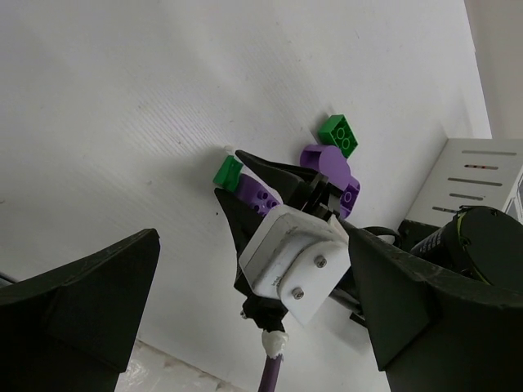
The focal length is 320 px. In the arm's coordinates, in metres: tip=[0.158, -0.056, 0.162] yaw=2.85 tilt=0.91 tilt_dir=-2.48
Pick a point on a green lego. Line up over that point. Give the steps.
Green lego: pixel (335, 132)
Where the gripper would land: (251, 235)
Error right in the image ~ 0.215 m
Error up in the image ~ 0.051 m
Image right, in the arm's axes = (cos(yaw), sin(yaw)) = (cos(2.85), sin(2.85)) = (-0.958, 0.287)
Image up, in the arm's axes = (-sin(yaw), cos(yaw)) = (-0.287, -0.958)
Move = error right * image right + error up * image up = 0.215 * (-0.958, 0.287) + 0.051 * (-0.287, -0.958) = (-0.221, 0.013) m
New position = tip + move = (0.158, -0.056) + (-0.221, 0.013) = (-0.063, -0.043) m
Length of the move = sqrt((-0.221)**2 + 0.013**2) = 0.221 m
Lined up before the move (within 0.02 m)? 0.221 >= 0.02, so no
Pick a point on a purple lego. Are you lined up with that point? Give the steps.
Purple lego: pixel (251, 192)
Where the gripper would land: (251, 235)
Error right in the image ~ 0.098 m
Error up in the image ~ -0.008 m (measured in the arm's xy plane; from this camera angle, the point appears above the landing spot)
Image right, in the arm's axes = (cos(yaw), sin(yaw)) = (cos(2.85), sin(2.85)) = (-0.958, 0.287)
Image up, in the arm's axes = (-sin(yaw), cos(yaw)) = (-0.287, -0.958)
Move = error right * image right + error up * image up = 0.098 * (-0.958, 0.287) + (-0.008) * (-0.287, -0.958) = (-0.092, 0.036) m
New position = tip + move = (0.158, -0.056) + (-0.092, 0.036) = (0.066, -0.020) m
Length of the move = sqrt((-0.092)**2 + 0.036**2) = 0.099 m
Lined up (within 0.02 m)? 0.099 >= 0.02, so no
